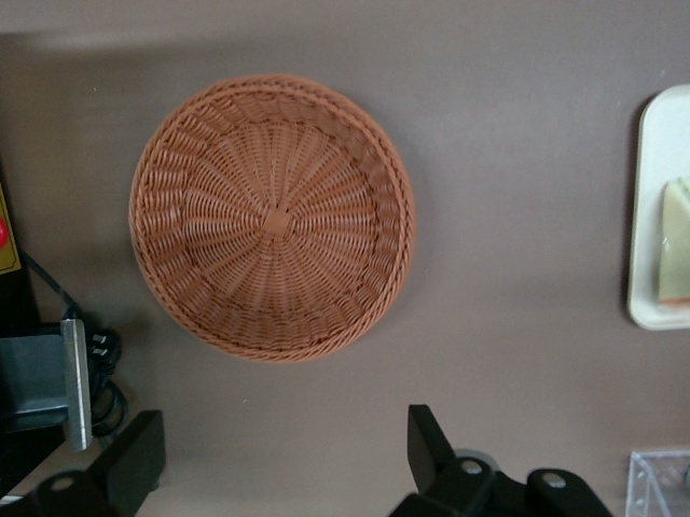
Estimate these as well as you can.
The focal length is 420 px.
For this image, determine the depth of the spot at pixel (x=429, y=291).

Approximately 49.3 cm.

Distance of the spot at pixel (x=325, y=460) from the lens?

It's 54.6 cm away.

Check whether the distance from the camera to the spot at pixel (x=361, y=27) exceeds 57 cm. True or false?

false

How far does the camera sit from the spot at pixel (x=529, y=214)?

About 47.1 cm from the camera.

